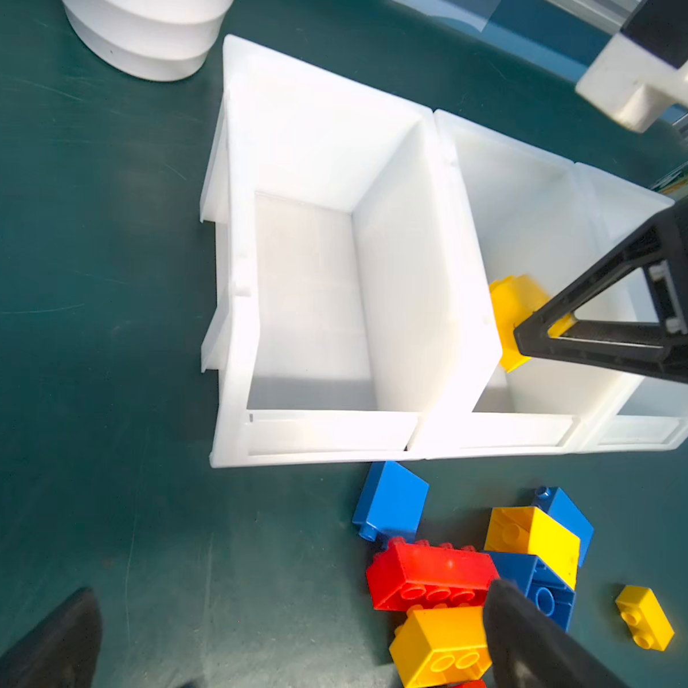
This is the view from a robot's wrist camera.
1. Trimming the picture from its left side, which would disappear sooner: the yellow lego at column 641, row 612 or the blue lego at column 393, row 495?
The blue lego
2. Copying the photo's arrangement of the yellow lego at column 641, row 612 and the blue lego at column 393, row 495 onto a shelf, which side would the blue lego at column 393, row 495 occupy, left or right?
Left
